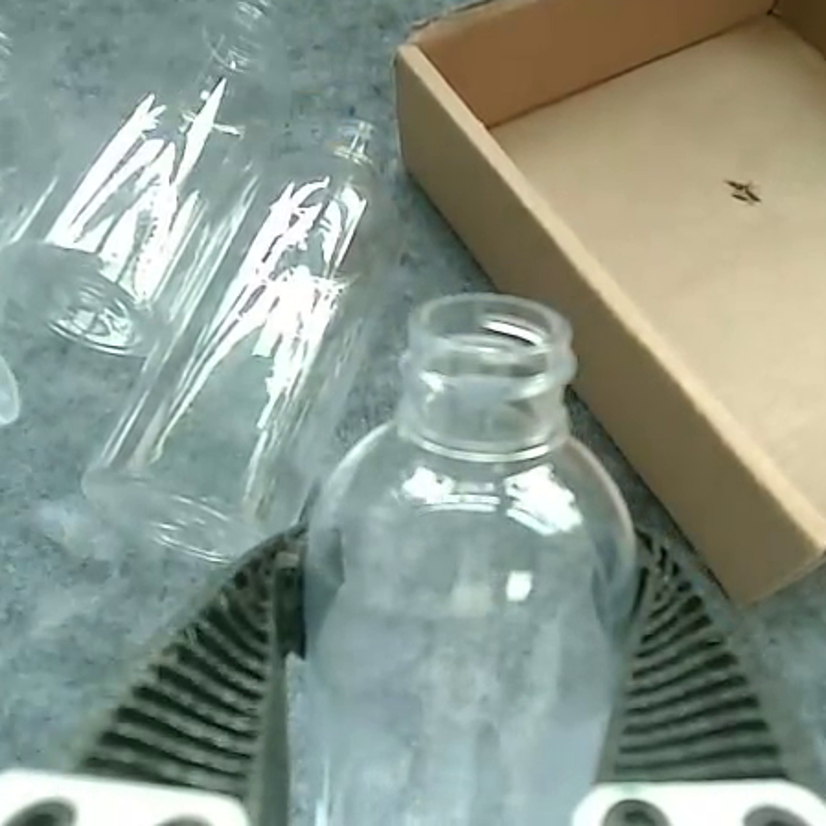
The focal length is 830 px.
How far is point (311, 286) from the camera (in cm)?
21.9
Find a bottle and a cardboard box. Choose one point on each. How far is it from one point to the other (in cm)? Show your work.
Bottle: at (471, 549), depth ≈ 10.5 cm
Cardboard box: at (742, 153), depth ≈ 25.1 cm
Gap across the image ≈ 12.3 cm
Depth gap = 25.1 - 10.5 = 14.6 cm
Straight-line distance = √(gap across the image² + depth gap²) = √(12.3² + 14.6²) = 19.1 cm
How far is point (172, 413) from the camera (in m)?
0.200
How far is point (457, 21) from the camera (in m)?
0.213
